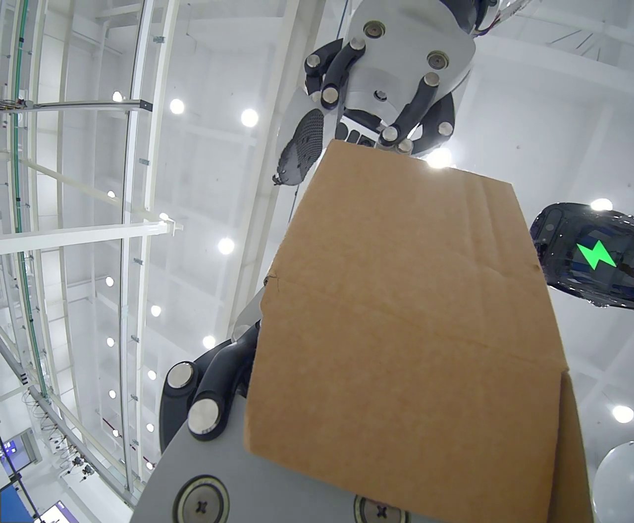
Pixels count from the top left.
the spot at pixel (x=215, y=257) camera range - 13 ft
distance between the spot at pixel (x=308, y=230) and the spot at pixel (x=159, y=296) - 18 ft
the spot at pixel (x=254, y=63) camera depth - 10 ft
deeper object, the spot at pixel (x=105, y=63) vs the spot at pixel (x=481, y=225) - the spot at pixel (x=105, y=63)
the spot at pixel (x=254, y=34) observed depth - 10 ft
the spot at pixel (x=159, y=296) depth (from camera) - 15 ft
